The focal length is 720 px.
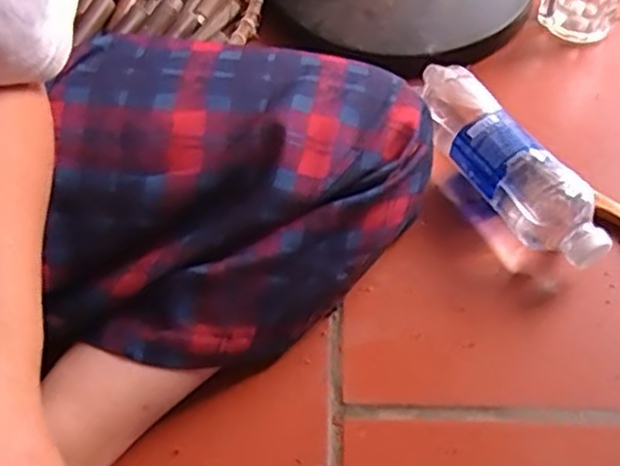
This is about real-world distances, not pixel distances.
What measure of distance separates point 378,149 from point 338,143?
0.03 meters

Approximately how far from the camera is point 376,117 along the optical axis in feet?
1.61

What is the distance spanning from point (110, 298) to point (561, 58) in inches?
19.38

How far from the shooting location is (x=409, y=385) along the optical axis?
0.52 metres

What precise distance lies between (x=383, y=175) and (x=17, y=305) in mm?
280

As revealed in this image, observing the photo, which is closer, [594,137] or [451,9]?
[594,137]

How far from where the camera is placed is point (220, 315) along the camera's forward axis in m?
0.47

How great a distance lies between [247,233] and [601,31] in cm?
44.7

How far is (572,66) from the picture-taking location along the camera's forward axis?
698mm

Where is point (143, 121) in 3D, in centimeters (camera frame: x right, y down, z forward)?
(-10.7, -7.2, 46.1)

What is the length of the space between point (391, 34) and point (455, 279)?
246mm

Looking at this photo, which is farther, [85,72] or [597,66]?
[597,66]

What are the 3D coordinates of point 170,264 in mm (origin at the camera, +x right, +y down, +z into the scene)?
(-90, 21, 462)

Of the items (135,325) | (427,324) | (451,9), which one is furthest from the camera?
(451,9)

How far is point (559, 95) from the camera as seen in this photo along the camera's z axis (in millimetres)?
672

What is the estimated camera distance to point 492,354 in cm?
52.4

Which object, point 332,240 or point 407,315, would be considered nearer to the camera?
point 332,240

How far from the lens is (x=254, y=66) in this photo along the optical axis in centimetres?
49.7

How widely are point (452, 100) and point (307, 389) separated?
0.900ft

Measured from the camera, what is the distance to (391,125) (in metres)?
0.49

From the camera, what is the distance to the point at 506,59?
69.8cm

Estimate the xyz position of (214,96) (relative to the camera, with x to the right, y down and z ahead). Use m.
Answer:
(-0.064, -0.091, 0.475)

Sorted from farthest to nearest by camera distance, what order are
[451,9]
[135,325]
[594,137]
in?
[451,9] → [594,137] → [135,325]
